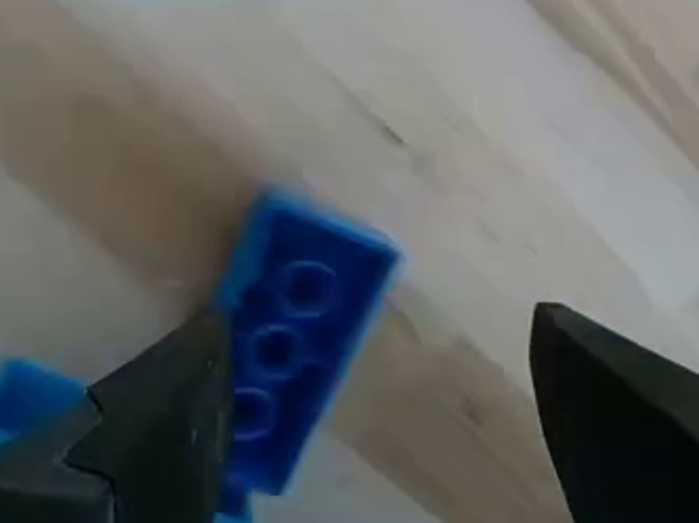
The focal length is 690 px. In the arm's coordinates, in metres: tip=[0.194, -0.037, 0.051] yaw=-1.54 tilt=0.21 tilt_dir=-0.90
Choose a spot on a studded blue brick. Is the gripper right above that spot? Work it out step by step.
Studded blue brick: pixel (286, 335)
Spot straight below the gripper: (326, 260)
Offset right in the picture ≈ -0.009 m
Offset up in the picture ≈ -0.016 m
Picture right, in the arm's axes = (cos(yaw), sin(yaw)) = (cos(-1.54), sin(-1.54)) = (0.031, -1.000)
Picture up, in the arm's axes = (-sin(yaw), cos(yaw)) = (1.000, 0.031)
Move = offset right × picture right + offset up × picture up = -0.009 × (0.031, -1.000) + (-0.016) × (1.000, 0.031) = (-0.016, 0.009) m
Target = tip + move = (0.194, -0.037) + (-0.016, 0.009) = (0.178, -0.028) m
Length of the move = √((-0.016)² + 0.009²) = 0.018 m
Lined up (within 0.02 m)? 0.018 < 0.02, so yes
